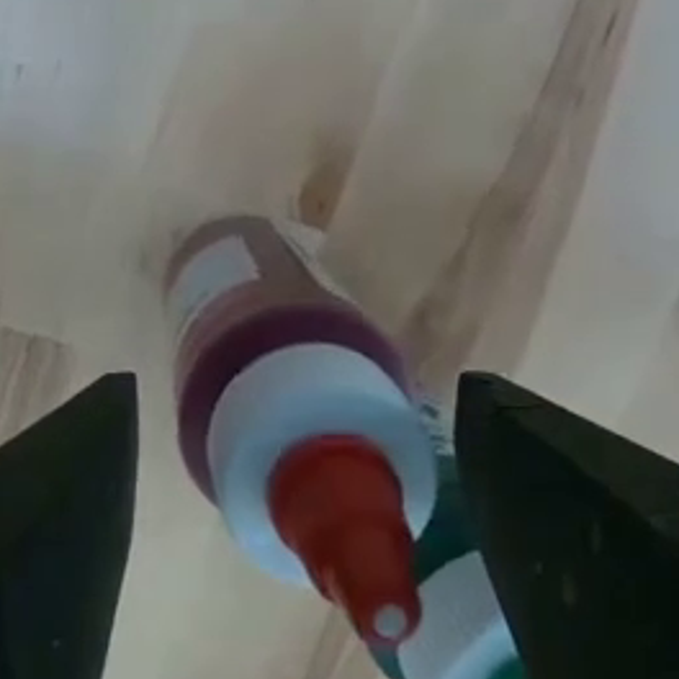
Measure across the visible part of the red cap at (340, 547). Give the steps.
True size ~ 1.1 cm
Opposite edges: (306, 565), (402, 516)
Size in the image = sqrt((402 - 306)**2 + (565 - 516)**2) = 108 px
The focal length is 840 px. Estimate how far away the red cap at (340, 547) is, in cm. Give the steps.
Depth = focal length * true size / size in the image = 840 * 1.1 / 108 = 8.6 cm
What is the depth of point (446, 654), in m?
0.108
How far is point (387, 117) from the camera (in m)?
0.186
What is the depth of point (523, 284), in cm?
19.8
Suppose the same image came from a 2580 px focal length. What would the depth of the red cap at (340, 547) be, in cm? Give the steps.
Depth = focal length * true size / size in the image = 2580 * 1.1 / 108 = 26.3 cm
